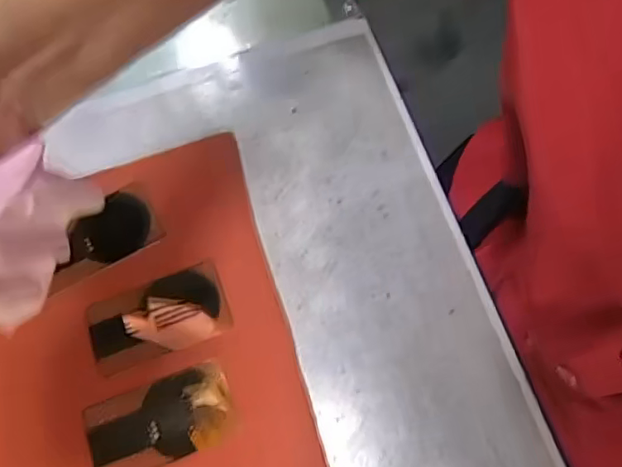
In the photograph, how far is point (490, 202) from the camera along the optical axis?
1.402 ft

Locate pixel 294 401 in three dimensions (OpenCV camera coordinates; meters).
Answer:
(-0.010, 0.099, 0.336)

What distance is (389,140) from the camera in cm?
40.8

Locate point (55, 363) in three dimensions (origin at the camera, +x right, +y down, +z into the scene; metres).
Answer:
(-0.157, 0.080, 0.358)

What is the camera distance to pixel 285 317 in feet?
1.177

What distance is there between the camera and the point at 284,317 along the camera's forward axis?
359mm

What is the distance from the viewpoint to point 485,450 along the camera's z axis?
0.316 m

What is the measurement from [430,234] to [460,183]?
9.0 centimetres

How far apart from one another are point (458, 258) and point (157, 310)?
193 millimetres

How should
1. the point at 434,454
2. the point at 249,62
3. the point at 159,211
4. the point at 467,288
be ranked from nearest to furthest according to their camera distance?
the point at 434,454 → the point at 467,288 → the point at 159,211 → the point at 249,62

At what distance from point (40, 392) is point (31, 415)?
14 mm

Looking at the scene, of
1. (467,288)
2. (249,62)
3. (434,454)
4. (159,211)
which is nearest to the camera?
(434,454)

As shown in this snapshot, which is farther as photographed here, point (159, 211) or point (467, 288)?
point (159, 211)

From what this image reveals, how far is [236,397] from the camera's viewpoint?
0.336m

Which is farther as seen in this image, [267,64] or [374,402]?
[267,64]

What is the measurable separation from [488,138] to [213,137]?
0.209 metres

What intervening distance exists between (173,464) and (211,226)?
149mm

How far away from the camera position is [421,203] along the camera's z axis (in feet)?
1.252

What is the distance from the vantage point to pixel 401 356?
0.345 meters

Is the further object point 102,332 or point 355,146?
point 355,146

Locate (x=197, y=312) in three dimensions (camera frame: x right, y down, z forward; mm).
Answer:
(-70, 49, 359)

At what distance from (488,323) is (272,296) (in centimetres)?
13.4

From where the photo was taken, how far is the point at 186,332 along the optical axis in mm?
357
